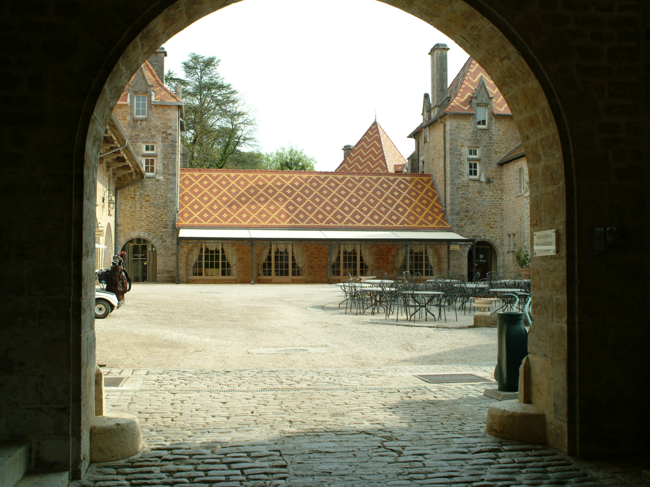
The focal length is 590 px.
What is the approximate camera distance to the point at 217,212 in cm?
2567

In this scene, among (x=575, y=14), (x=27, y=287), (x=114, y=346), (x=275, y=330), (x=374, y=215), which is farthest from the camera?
(x=374, y=215)

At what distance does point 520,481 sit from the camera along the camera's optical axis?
3.51 metres

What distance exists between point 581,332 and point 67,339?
327 centimetres

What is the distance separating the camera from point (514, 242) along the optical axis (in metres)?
25.9

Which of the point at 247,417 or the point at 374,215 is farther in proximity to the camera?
the point at 374,215

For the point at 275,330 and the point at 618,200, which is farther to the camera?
the point at 275,330

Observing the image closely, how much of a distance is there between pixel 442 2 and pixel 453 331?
287 inches

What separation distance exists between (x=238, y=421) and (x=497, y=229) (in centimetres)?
2428

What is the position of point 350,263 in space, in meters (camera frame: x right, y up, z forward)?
(1.14, -0.88, 26.38)

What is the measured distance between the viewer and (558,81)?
158 inches

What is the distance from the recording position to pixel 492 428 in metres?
4.37

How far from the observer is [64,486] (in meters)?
3.31

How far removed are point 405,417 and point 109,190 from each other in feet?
62.5

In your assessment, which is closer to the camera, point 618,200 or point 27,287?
point 27,287

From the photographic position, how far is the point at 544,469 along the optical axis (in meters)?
3.71

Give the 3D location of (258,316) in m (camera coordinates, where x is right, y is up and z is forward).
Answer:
(-1.38, -1.52, 12.17)

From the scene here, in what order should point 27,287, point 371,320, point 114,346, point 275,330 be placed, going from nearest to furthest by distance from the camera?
1. point 27,287
2. point 114,346
3. point 275,330
4. point 371,320

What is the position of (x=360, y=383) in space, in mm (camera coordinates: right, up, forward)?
(366, -1468, 6170)

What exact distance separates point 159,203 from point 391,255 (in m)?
10.4

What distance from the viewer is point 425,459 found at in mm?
3829

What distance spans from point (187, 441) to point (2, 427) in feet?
4.01

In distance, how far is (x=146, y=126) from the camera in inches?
1014
